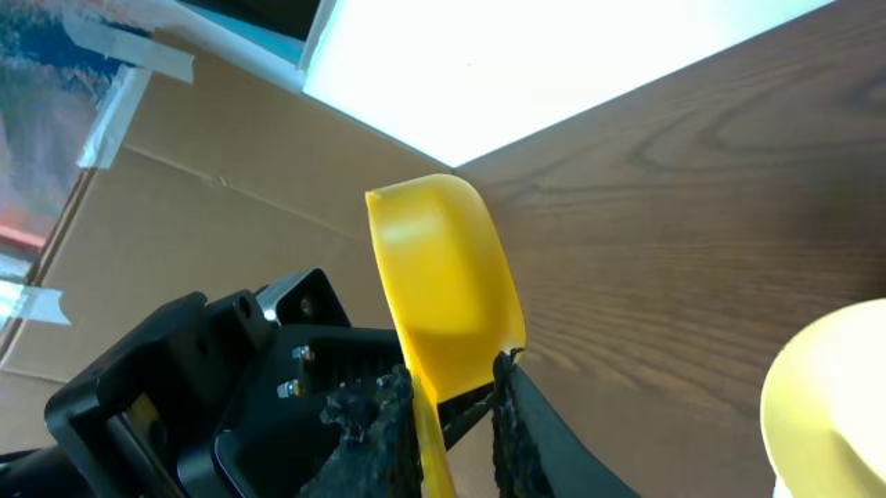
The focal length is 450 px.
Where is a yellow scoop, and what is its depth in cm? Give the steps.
Location: (450, 292)
Edges: (401, 345), (521, 318)
Span in the image = sqrt((521 - 401)^2 + (345 - 318)^2) = 123 px
Physical span ≈ 3.1 cm
Distance = focal length * physical span / span in the image = 450 * 3.1 / 123 = 11.3 cm
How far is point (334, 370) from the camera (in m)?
0.148
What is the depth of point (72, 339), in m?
0.727
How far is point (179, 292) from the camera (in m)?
0.784
